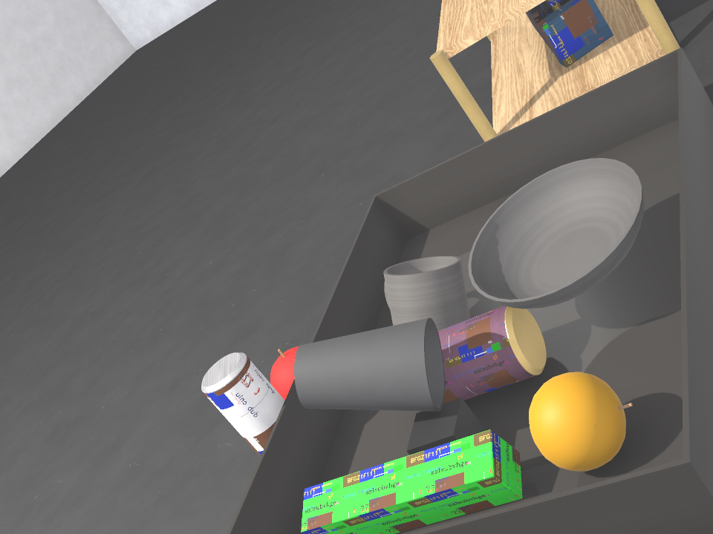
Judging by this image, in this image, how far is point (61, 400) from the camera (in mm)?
1619

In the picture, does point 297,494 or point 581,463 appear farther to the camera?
point 297,494

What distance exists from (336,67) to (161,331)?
2.998ft

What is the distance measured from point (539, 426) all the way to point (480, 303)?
0.33 meters

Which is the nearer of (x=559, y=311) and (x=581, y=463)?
(x=581, y=463)

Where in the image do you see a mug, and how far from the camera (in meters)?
(427, 291), 0.962 meters

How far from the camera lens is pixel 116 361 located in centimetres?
160.5

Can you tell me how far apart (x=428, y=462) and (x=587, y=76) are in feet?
2.33

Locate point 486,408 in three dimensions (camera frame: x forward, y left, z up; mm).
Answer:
(907, -114, -124)

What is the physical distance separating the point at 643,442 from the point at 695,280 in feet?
0.42

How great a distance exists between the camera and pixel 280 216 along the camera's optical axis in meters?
1.69

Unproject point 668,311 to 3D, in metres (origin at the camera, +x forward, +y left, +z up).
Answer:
(0.860, -0.259, -0.037)

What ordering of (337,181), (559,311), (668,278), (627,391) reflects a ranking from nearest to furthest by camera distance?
(627,391), (668,278), (559,311), (337,181)

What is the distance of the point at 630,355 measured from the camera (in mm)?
844

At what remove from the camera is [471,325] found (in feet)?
2.94

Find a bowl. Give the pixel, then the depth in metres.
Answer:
(558,234), 0.945 metres

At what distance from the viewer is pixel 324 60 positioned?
2409 millimetres

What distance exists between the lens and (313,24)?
2852mm

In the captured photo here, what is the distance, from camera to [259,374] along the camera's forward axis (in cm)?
97.6
